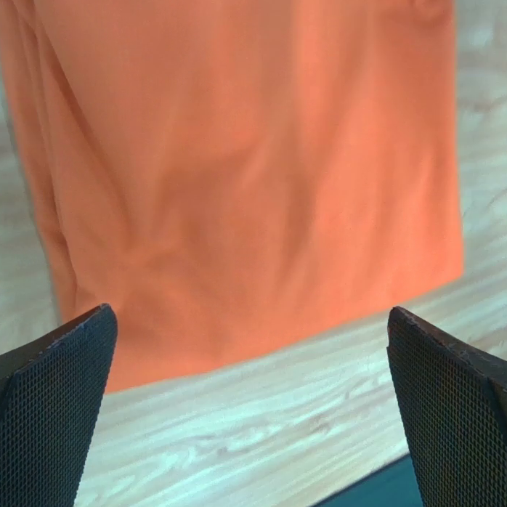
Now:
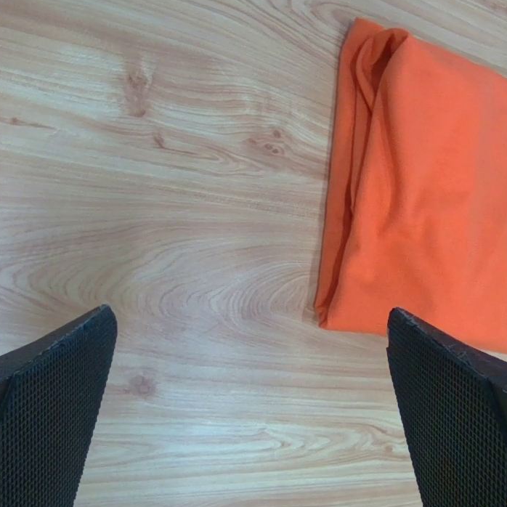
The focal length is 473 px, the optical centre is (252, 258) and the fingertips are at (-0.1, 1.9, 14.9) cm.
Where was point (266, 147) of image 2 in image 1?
out of view
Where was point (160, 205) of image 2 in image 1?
out of view
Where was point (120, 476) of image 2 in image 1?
out of view
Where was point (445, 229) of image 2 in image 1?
[219, 223]
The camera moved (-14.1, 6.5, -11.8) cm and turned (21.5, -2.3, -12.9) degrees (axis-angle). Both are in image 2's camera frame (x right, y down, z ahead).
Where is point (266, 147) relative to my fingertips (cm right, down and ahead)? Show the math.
Same point in image 1: out of view, so can't triangulate
Estimated depth ~ 30.5 cm
Right of the camera = (x - centre x) * depth / focal length = (266 - 252) * 30.5 / 473 = 0.9 cm
Down from the camera = (y - centre y) * depth / focal length = (147 - 258) * 30.5 / 473 = -7.2 cm
From the fingertips = (right, down, depth) - fingertips = (0.9, -7.2, 30.5) - (-0.1, 1.9, 14.9) = (1.0, -9.1, 15.6) cm
If I closed now, would that point be between the fingertips? no
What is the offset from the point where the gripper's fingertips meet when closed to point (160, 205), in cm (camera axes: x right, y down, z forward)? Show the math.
Same point in image 1: out of view, so can't triangulate
Estimated depth ~ 27.6 cm
Right of the camera = (x - centre x) * depth / focal length = (160 - 252) * 27.6 / 473 = -5.4 cm
Down from the camera = (y - centre y) * depth / focal length = (205 - 258) * 27.6 / 473 = -3.1 cm
From the fingertips = (right, down, depth) - fingertips = (-5.4, -3.1, 27.6) - (-0.1, 1.9, 14.9) = (-5.3, -5.0, 12.7) cm
If I closed now, would that point be between the fingertips? no
